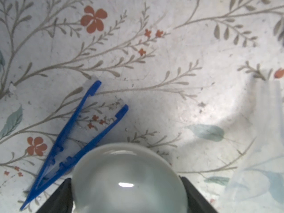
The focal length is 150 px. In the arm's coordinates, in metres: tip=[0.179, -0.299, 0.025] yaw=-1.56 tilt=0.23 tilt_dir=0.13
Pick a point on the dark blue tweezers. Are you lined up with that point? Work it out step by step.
Dark blue tweezers: pixel (70, 129)
Where the gripper would land: (124, 171)
Error right in the picture ≈ -0.036 m
Error up in the picture ≈ 0.031 m
Picture right, in the arm's axes = (cos(yaw), sin(yaw)) = (cos(-1.56), sin(-1.56)) = (0.011, -1.000)
Picture up, in the arm's axes = (-sin(yaw), cos(yaw)) = (1.000, 0.011)
Move = error right × picture right + error up × picture up = -0.036 × (0.011, -1.000) + 0.031 × (1.000, 0.011) = (0.031, 0.036) m
Target = tip + move = (0.179, -0.299) + (0.031, 0.036) = (0.210, -0.263) m
Distance to move = √(0.031² + 0.036²) = 0.048 m
Lined up (within 0.02 m)? 0.048 ≥ 0.02, so no
